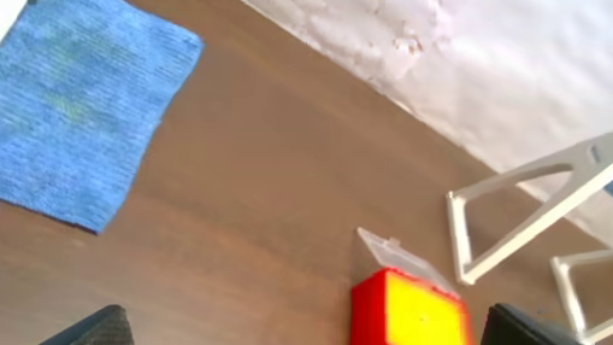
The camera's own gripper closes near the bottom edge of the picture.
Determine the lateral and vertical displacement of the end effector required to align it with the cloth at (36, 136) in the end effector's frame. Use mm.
It's 250 mm left and 42 mm down.
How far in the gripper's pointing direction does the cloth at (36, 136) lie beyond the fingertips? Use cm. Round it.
24 cm or so.
